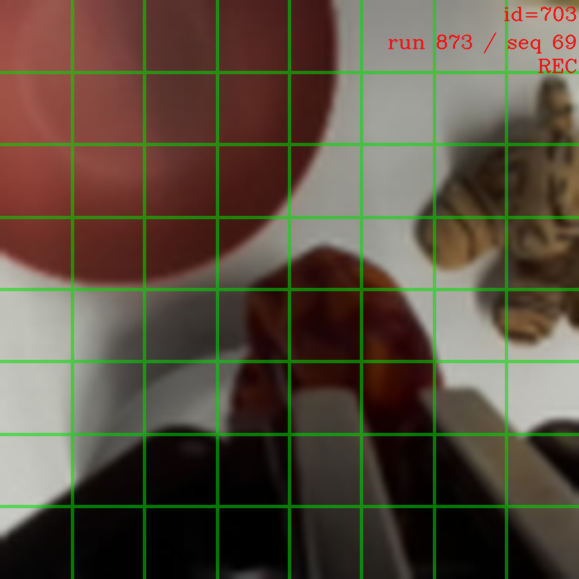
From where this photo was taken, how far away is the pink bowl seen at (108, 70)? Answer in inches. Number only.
13.0
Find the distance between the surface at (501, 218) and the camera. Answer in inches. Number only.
14.2
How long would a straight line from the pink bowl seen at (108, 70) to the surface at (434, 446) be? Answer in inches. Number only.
10.7
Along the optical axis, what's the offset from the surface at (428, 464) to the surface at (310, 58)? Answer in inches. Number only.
7.3
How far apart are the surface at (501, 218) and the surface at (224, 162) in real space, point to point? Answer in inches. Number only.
5.1
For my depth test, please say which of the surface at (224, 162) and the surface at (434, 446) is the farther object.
surface at (224, 162)
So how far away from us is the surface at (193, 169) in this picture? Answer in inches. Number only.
13.4
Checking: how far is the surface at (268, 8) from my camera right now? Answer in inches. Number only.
12.4
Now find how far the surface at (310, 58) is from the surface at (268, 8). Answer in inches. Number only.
1.4
